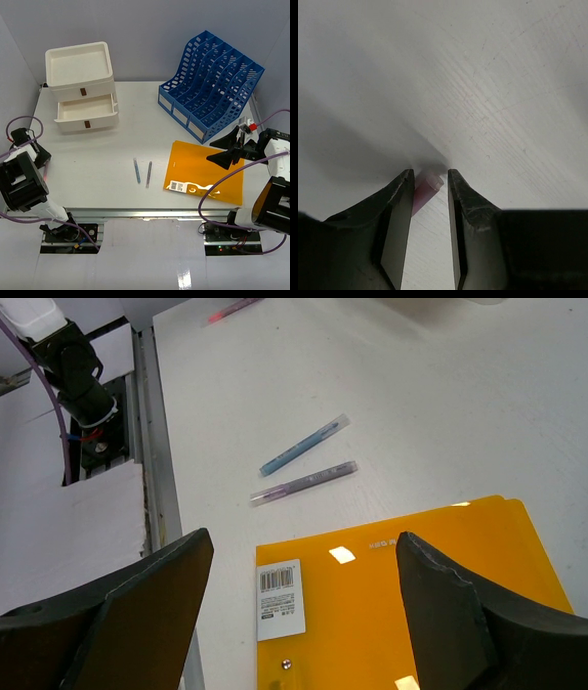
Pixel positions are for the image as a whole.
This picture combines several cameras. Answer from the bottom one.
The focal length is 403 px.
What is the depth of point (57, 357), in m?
0.514
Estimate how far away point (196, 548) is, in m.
0.134
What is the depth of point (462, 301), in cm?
55.4
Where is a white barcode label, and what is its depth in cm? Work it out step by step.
Pixel: (281, 599)
Endpoints: (276, 563), (281, 637)
Size in the image = √((281 - 276)² + (637 - 563)²) = 74 px
Physical size ≈ 6.8 cm
Distance = focal length · physical size / size in the image = 403 · 6.8 / 74 = 37.0 cm
